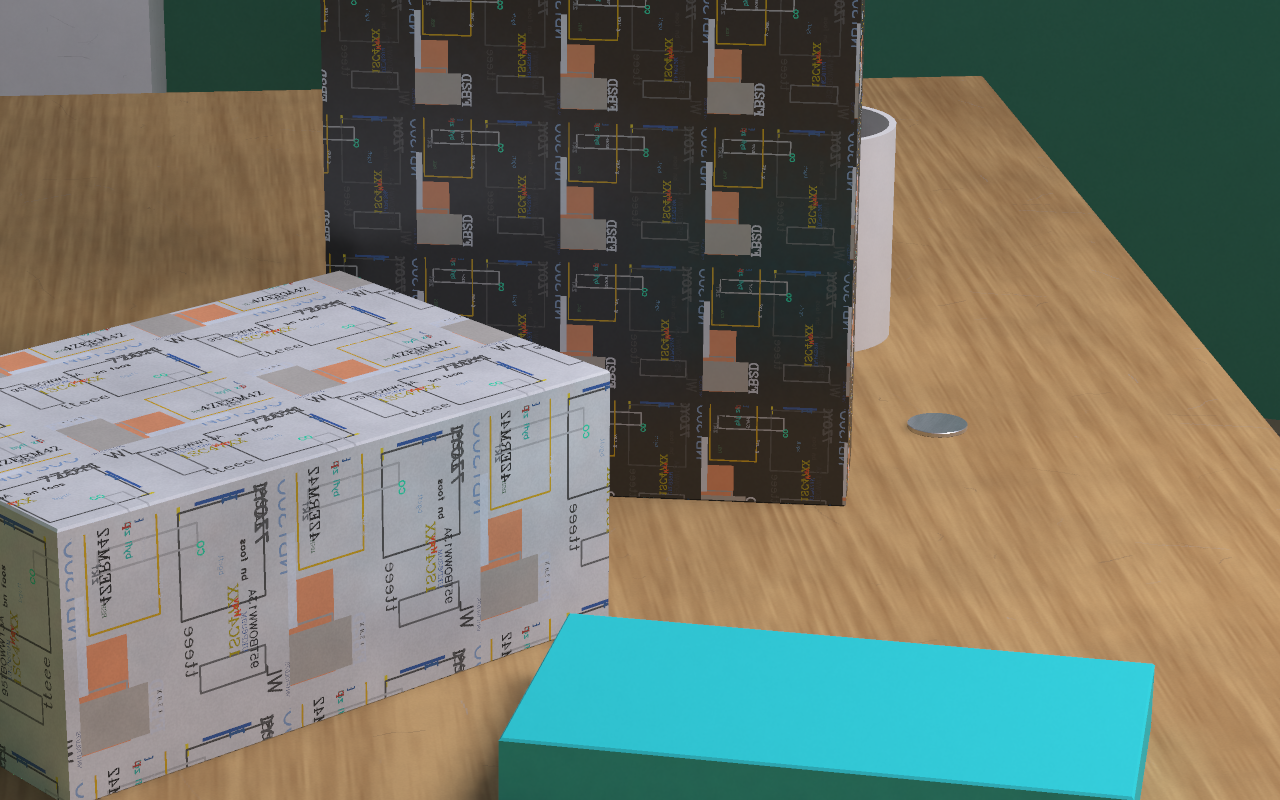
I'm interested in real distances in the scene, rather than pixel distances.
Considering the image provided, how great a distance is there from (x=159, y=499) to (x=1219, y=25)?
3.121m

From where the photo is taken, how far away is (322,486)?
113.6cm

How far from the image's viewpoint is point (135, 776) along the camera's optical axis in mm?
1114

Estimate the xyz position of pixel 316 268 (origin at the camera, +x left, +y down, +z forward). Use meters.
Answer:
(0.147, -0.060, 1.622)

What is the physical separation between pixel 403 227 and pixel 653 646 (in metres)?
0.237

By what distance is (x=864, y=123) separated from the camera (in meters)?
1.537

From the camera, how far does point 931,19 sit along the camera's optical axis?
418.1cm

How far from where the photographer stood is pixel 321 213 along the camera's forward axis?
1704 millimetres

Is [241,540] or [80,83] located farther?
[80,83]

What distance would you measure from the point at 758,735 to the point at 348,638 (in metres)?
0.147

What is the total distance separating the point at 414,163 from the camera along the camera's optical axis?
1.317 m

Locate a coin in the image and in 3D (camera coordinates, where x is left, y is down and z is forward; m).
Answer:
(937, 425), at (-0.119, 0.010, 1.427)

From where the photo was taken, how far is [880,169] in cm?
149.9

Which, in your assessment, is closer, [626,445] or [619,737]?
[619,737]

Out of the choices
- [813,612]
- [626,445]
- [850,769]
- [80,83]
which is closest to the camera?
[850,769]

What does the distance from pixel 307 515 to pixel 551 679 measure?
9.4 centimetres

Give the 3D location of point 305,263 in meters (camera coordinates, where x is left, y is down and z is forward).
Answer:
(0.153, -0.062, 1.629)

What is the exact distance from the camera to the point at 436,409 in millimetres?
1172
